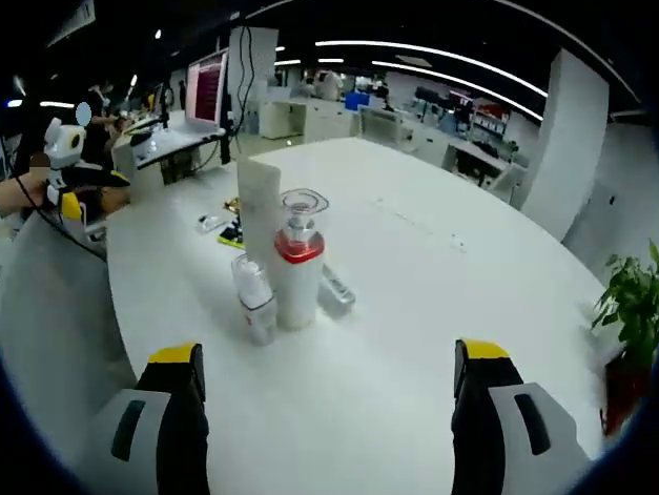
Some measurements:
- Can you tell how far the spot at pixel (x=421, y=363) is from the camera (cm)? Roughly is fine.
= 24
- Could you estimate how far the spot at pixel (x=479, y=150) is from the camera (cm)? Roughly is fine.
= 209
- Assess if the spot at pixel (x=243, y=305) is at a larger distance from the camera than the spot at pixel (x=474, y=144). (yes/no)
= No
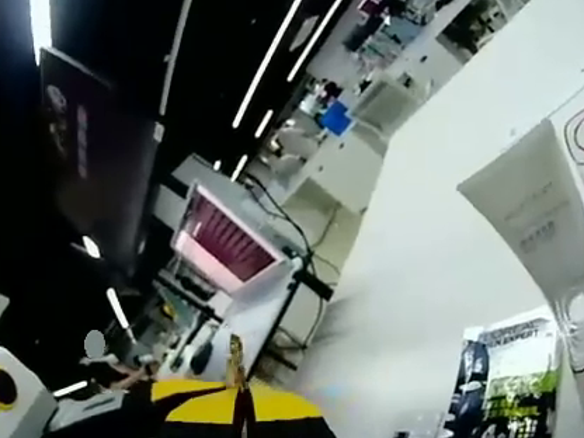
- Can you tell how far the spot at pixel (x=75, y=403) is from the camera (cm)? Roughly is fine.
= 13
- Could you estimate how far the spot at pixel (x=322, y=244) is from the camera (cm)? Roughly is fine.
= 371
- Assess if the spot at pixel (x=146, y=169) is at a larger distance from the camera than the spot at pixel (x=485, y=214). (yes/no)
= Yes
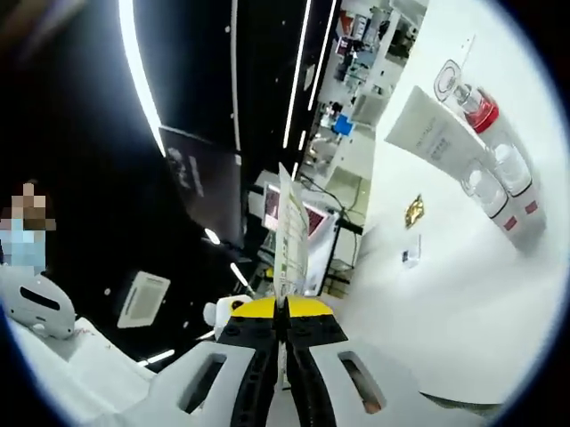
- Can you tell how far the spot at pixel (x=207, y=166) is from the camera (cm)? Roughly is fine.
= 54
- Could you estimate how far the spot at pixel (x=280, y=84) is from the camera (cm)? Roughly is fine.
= 381
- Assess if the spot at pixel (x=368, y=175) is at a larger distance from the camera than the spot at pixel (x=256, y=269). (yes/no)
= No
